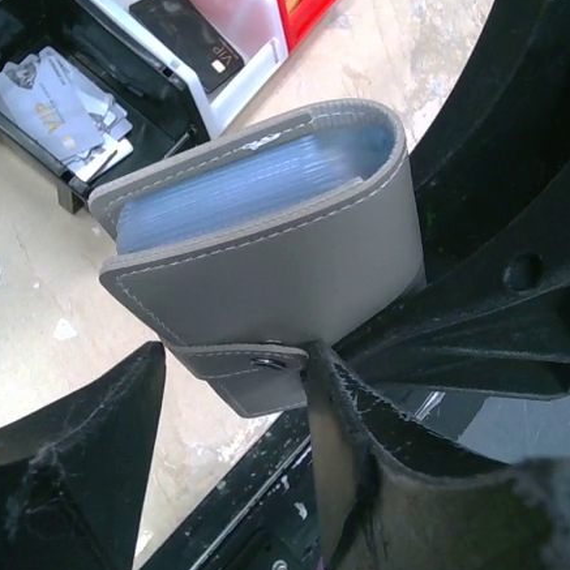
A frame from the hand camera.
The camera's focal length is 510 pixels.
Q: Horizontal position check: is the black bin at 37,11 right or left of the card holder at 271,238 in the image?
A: left
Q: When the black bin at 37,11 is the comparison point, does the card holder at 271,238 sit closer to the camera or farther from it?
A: closer
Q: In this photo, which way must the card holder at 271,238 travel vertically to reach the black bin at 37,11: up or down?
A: up
